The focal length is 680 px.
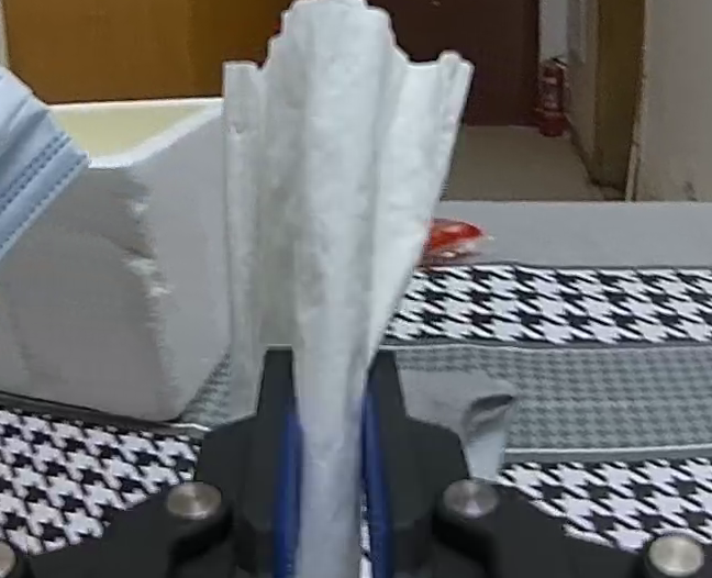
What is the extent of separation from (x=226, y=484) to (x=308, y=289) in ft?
0.113

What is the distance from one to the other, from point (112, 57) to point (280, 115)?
65.24 inches

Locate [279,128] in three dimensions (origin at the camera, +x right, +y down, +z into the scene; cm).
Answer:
(-1.5, -3.0, 12.5)

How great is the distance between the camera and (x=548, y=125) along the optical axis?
3.708 metres

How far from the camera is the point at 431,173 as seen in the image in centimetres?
12.4

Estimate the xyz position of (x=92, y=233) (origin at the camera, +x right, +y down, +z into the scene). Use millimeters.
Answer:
(-138, -27, 334)

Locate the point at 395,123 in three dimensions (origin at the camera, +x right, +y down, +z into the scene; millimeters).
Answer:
(7, -31, 124)

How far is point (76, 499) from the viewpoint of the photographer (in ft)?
1.075

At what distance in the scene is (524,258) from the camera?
0.572 metres

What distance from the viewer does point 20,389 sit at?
1.321 feet

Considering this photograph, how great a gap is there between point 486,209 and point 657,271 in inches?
8.03

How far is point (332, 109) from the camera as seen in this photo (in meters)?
0.116

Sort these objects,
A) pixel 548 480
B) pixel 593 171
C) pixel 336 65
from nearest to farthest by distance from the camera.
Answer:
pixel 336 65 < pixel 548 480 < pixel 593 171

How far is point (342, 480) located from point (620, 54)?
115.80 inches

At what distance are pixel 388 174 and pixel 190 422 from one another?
307 mm

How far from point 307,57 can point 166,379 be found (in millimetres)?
286

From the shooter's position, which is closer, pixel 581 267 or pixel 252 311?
pixel 252 311

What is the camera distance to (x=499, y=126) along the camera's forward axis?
154.00 inches

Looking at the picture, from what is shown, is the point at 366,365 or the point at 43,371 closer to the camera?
the point at 366,365

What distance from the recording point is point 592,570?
75 mm

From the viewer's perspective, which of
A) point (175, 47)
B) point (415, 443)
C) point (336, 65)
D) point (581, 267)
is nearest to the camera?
point (415, 443)

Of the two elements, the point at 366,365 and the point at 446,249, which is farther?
the point at 446,249

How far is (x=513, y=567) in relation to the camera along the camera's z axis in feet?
0.232
